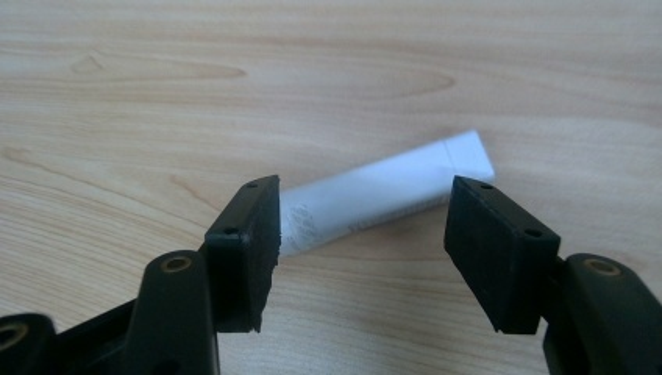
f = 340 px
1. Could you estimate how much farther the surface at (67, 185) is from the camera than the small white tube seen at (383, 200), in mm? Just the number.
60
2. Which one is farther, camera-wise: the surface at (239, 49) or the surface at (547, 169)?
surface at (239, 49)
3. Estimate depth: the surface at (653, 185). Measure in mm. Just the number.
117
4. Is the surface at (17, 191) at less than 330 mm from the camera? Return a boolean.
True
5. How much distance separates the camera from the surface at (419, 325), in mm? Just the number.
125
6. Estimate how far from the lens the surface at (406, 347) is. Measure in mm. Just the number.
125
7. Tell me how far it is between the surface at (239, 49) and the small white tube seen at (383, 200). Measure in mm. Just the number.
112
